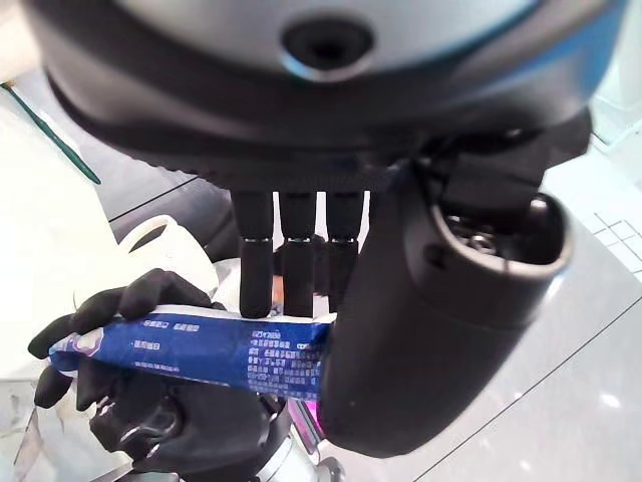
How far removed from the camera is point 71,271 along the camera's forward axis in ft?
1.05

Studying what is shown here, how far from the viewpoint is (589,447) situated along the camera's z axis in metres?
0.78

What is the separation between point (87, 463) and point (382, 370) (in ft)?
0.81

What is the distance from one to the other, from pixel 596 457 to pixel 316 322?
108.2 cm

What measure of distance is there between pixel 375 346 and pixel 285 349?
6.2 centimetres

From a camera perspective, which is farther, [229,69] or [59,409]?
[59,409]

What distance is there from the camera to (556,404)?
0.82 m

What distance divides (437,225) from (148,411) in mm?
182

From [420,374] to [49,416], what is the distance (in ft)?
0.84

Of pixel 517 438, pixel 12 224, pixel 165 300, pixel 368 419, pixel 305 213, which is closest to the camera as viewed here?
pixel 368 419

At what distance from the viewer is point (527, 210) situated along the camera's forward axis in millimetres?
62

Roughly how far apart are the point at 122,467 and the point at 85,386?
0.12m

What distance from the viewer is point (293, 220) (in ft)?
0.45

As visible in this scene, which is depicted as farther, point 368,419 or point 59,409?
point 59,409

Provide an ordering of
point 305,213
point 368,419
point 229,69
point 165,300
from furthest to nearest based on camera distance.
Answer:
point 165,300 → point 305,213 → point 368,419 → point 229,69

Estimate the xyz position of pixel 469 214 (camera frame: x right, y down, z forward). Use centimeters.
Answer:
(3.1, -0.8, 6.3)

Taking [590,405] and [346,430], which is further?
[590,405]

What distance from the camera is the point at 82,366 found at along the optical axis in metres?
0.17

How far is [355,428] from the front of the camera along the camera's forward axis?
9.6cm

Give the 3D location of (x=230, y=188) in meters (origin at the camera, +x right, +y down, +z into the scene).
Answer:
(-0.027, -0.019, 0.088)

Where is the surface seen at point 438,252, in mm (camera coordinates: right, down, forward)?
(23, 0, 60)

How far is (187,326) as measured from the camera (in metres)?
0.15

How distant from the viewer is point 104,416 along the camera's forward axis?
0.16 metres
